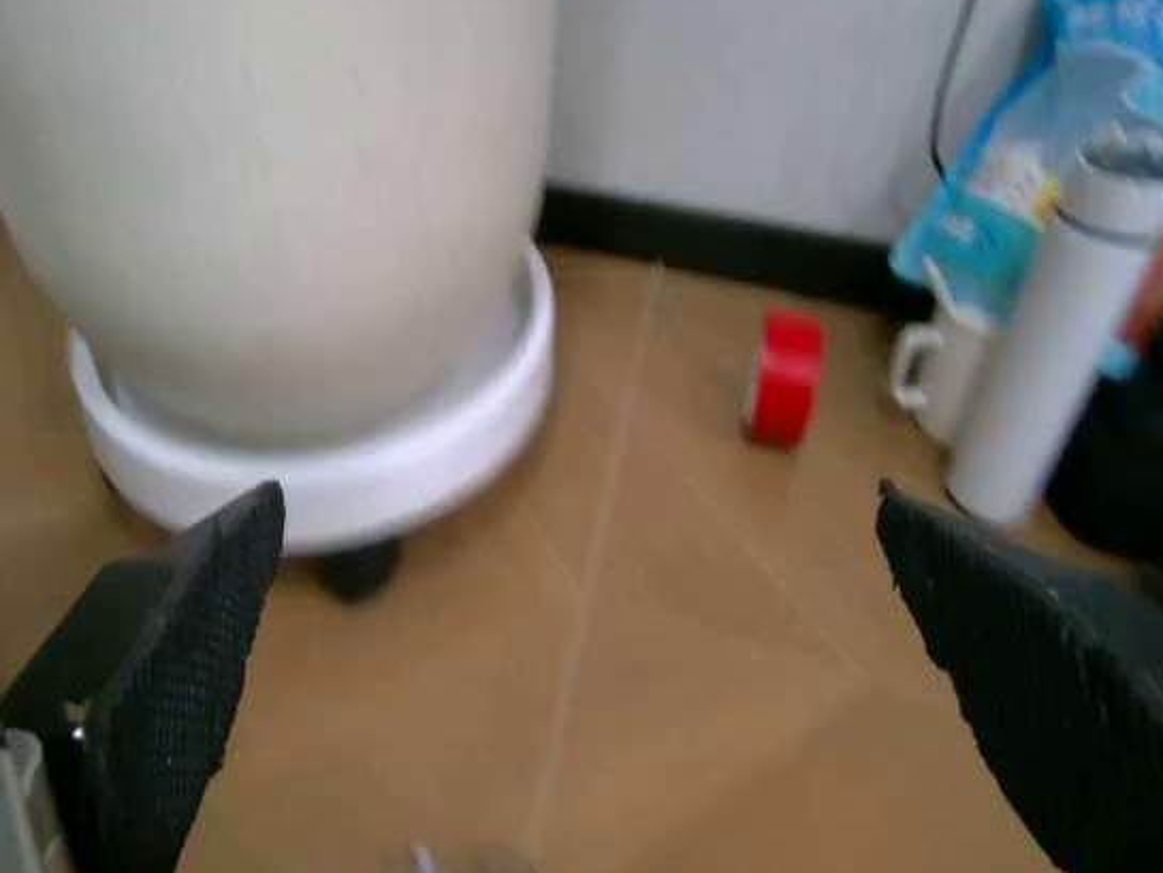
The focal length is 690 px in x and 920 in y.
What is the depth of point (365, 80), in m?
0.342
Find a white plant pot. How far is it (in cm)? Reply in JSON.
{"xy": [257, 210], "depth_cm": 36.5}
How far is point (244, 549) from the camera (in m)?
0.097
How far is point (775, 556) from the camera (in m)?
0.597
